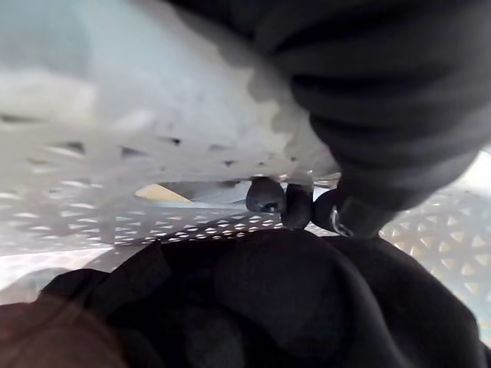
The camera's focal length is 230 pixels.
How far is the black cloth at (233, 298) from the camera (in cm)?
10.7
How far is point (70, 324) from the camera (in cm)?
8.3
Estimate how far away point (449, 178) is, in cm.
6.7
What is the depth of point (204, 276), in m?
0.12
